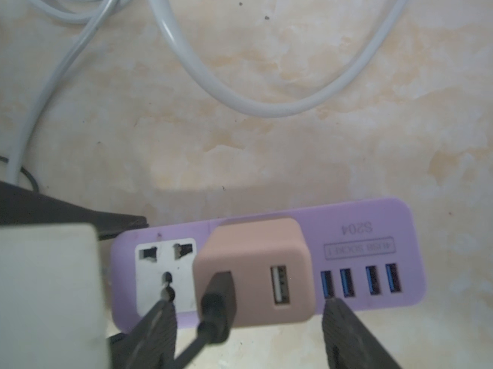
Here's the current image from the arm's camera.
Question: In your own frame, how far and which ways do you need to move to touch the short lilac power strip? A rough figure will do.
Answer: Right 5 cm, up 0 cm, forward 2 cm.

